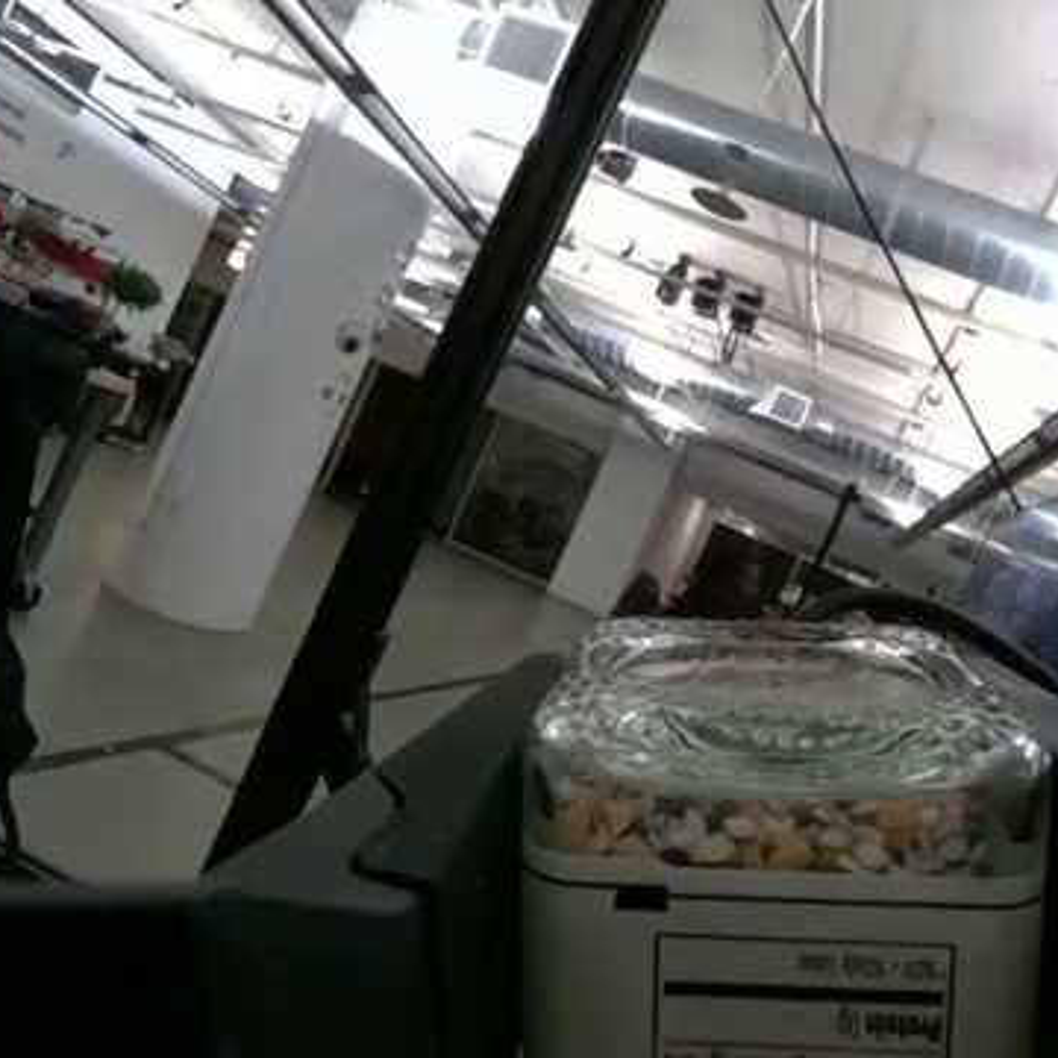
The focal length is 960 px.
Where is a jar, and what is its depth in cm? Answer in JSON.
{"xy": [783, 794], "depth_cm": 7.3}
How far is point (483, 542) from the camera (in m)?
5.664
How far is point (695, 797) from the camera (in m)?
0.073
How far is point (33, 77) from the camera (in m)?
5.028
